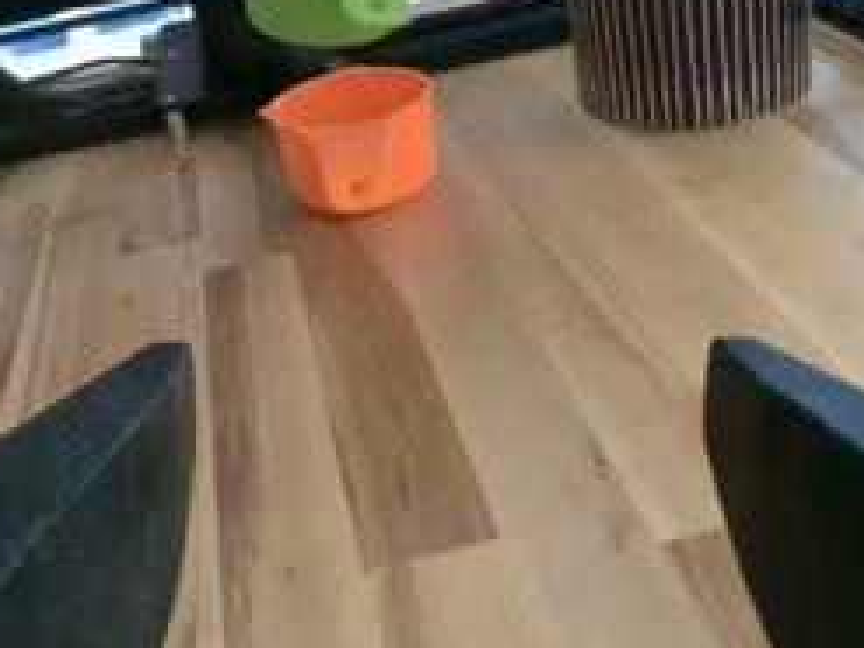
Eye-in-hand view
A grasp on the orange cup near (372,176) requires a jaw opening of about 79 millimetres.
